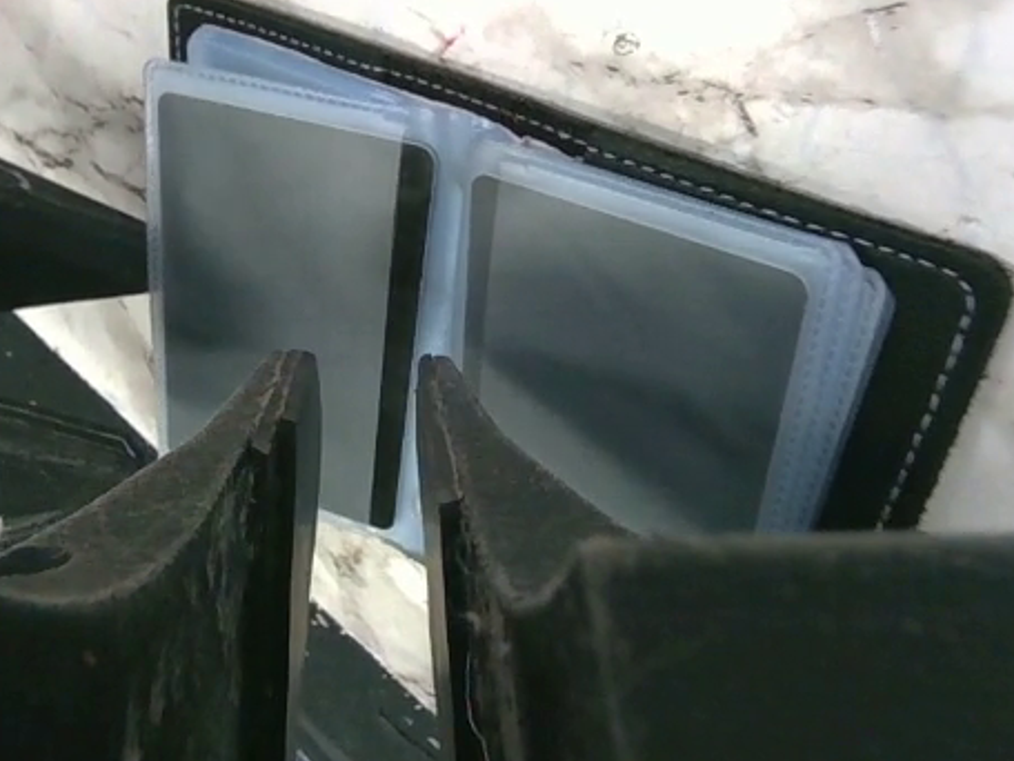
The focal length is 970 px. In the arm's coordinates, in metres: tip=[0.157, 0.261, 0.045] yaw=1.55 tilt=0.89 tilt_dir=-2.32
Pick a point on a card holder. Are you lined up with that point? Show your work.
Card holder: pixel (921, 308)
Where the gripper would land if it went straight down: (457, 331)
Error right in the picture: about 0.069 m
Error up in the picture: about 0.020 m
Picture right, in the arm's axes = (cos(yaw), sin(yaw)) = (cos(1.55), sin(1.55)) = (0.021, 1.000)
Picture up, in the arm's axes = (-sin(yaw), cos(yaw)) = (-1.000, 0.021)
Move = error right * picture right + error up * picture up = 0.069 * (0.021, 1.000) + 0.020 * (-1.000, 0.021) = (-0.019, 0.069) m
Target = tip + move = (0.157, 0.261) + (-0.019, 0.069) = (0.138, 0.330) m
Distance to move = sqrt((-0.019)^2 + 0.069^2) = 0.072 m
Lined up (within 0.02 m)? 0.072 >= 0.02, so no
